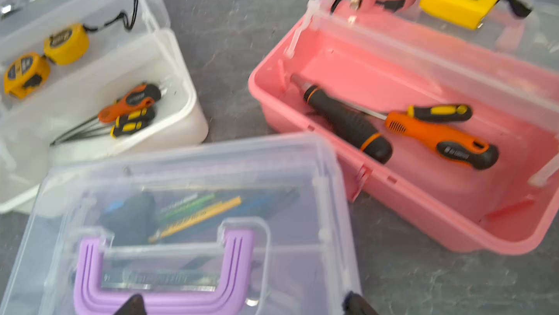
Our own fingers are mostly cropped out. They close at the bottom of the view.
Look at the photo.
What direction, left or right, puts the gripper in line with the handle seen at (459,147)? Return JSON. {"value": "right"}
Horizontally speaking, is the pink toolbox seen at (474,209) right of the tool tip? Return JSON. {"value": true}
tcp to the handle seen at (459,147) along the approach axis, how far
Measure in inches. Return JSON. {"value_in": 6.9}
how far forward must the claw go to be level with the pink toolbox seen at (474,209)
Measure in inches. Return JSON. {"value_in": 5.9}
